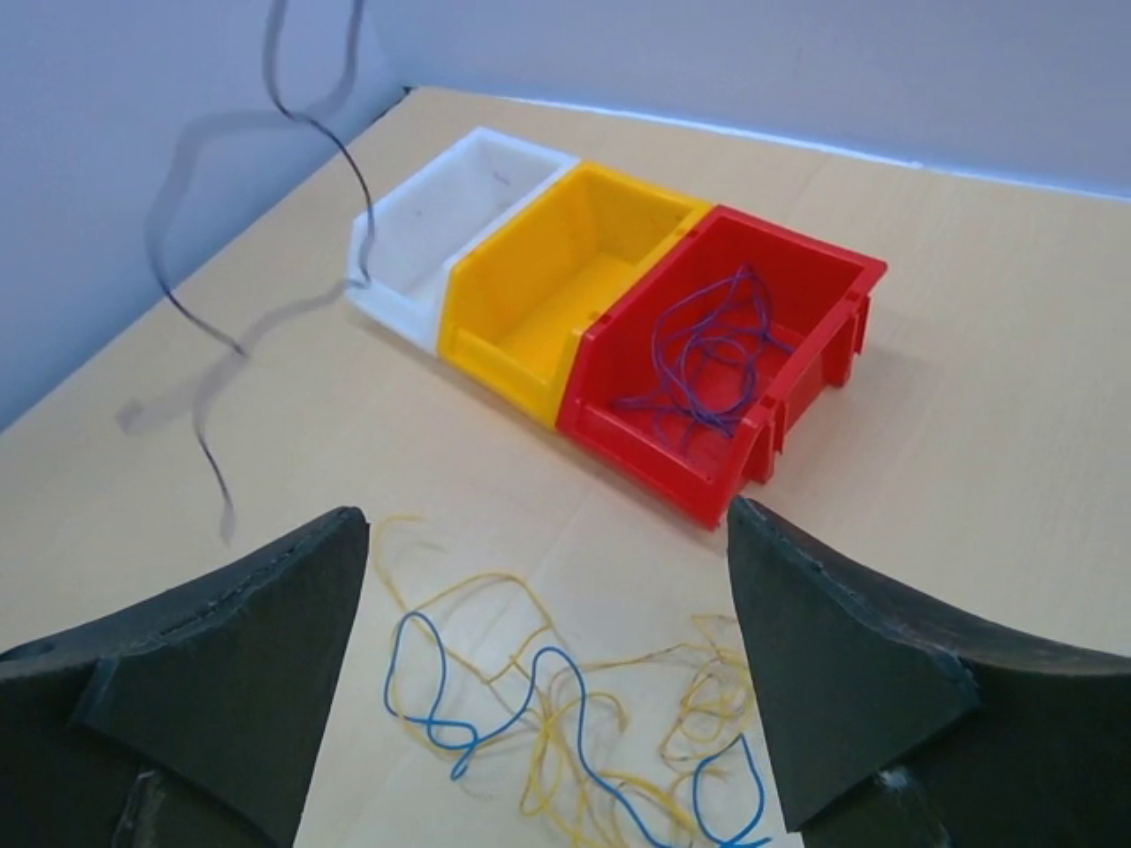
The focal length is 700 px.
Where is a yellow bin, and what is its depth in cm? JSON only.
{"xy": [527, 292], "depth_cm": 53.3}
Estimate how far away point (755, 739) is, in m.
0.34
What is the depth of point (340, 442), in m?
0.52
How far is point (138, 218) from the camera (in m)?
0.69
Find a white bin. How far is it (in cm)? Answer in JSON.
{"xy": [488, 175], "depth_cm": 59.9}
